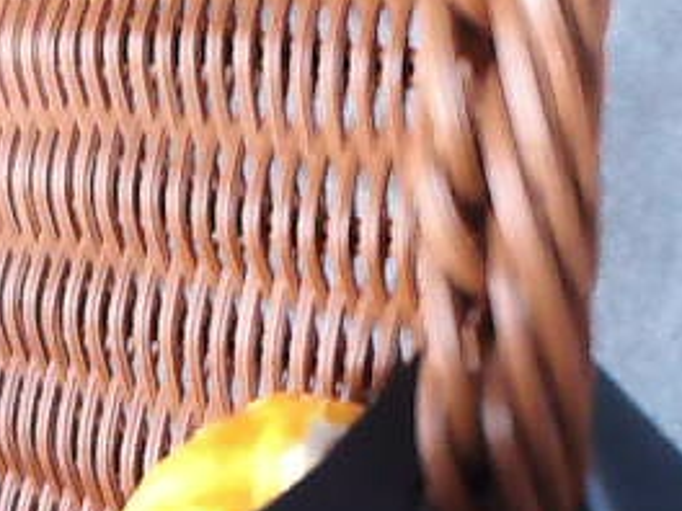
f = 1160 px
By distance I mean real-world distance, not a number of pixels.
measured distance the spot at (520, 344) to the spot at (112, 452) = 13 cm.
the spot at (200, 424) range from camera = 19 cm.
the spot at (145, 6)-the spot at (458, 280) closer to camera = The spot at (458, 280).
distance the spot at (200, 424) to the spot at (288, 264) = 3 cm.
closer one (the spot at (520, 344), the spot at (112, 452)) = The spot at (520, 344).
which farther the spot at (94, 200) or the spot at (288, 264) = The spot at (94, 200).
